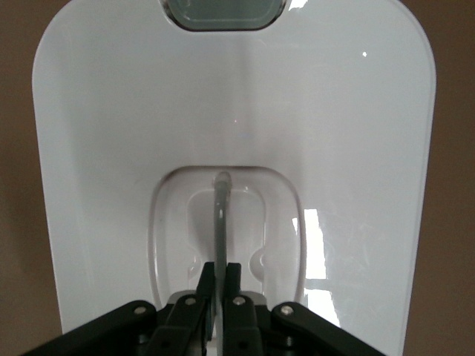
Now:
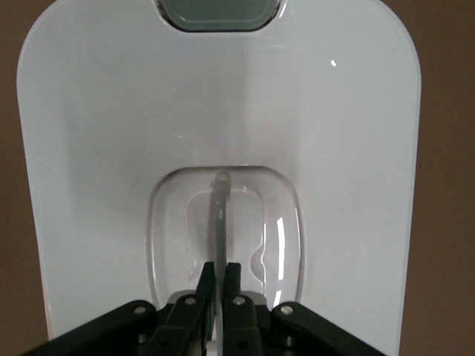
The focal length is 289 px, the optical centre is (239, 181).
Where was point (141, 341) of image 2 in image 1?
on the gripper
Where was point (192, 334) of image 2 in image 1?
on the gripper
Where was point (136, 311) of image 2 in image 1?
on the gripper
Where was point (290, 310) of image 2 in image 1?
on the gripper
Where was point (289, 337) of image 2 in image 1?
on the gripper
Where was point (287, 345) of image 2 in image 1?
on the gripper
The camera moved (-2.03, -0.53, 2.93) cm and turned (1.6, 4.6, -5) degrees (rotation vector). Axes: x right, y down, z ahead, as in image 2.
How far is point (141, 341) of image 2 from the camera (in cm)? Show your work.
In image 1: it moves with the camera, so can't triangulate
Depth by eye ≈ 10.7 cm
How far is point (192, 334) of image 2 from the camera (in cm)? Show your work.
In image 1: it moves with the camera, so can't triangulate
Depth by eye ≈ 9.4 cm
